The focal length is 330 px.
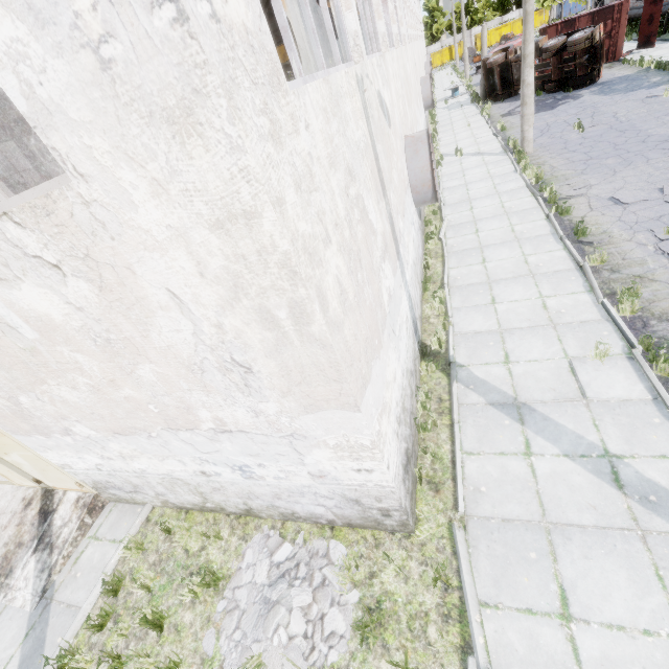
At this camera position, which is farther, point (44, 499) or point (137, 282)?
point (44, 499)

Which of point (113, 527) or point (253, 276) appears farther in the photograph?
point (113, 527)

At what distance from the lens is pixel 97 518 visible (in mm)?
6957

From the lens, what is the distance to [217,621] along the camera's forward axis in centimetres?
481

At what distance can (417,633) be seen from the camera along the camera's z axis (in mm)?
4027

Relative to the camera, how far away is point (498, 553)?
4.37 metres

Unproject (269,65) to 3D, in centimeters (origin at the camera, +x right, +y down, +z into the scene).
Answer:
(-43, -176, 219)

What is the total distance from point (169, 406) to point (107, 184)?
2.54m

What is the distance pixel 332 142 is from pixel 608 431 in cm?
565

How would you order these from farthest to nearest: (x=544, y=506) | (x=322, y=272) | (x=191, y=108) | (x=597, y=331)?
(x=597, y=331) > (x=544, y=506) > (x=322, y=272) > (x=191, y=108)

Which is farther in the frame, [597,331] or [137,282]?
[597,331]

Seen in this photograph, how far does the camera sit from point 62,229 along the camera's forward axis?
249cm

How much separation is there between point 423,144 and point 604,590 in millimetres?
9463

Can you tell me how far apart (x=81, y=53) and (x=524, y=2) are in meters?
16.9

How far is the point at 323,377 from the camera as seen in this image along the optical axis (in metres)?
2.97

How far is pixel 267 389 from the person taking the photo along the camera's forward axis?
327cm

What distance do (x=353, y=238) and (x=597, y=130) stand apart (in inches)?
687

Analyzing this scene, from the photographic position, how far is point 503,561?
169 inches

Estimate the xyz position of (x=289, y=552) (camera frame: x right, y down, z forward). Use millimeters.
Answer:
(-709, 3398, 5215)

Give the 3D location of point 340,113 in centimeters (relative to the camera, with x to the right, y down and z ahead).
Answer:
(6, -239, 362)

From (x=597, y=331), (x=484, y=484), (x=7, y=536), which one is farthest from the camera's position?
(x=7, y=536)

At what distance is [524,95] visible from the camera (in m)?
13.7

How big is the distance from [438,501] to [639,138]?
1590cm
